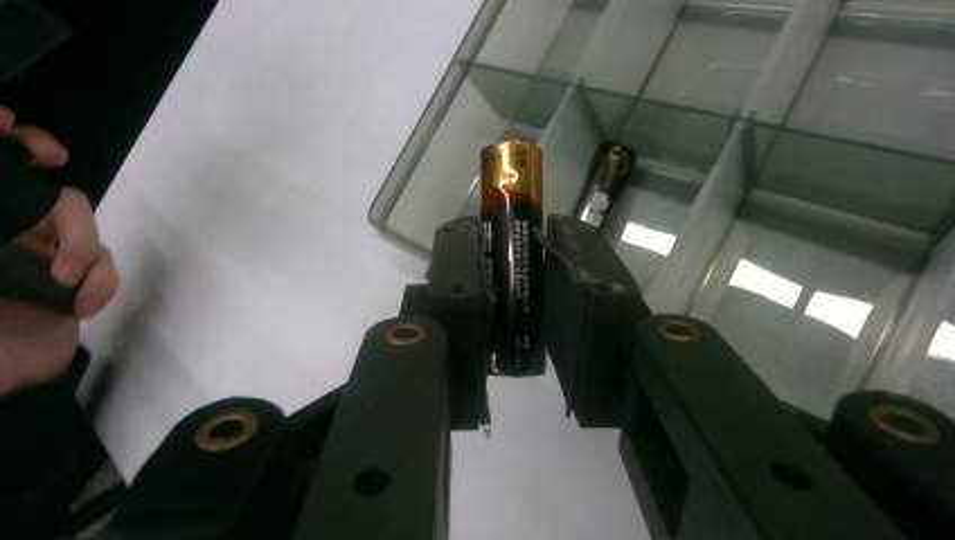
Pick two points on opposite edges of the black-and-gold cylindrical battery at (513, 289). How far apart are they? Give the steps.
Actual span: about 4.9 cm
Edge pixels: (510, 140), (515, 374)
Span in pixels = sqrt((515 - 510)^2 + (374 - 140)^2) = 234 px
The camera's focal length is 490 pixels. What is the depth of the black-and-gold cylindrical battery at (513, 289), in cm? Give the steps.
Depth = focal length * actual span / span in pixels = 490 * 4.9 / 234 = 10.3 cm
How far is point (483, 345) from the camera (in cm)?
7.8
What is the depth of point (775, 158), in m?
0.127
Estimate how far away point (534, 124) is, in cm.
19.0
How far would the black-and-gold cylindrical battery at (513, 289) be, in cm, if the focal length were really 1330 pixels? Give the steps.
Depth = focal length * actual span / span in pixels = 1330 * 4.9 / 234 = 27.9 cm
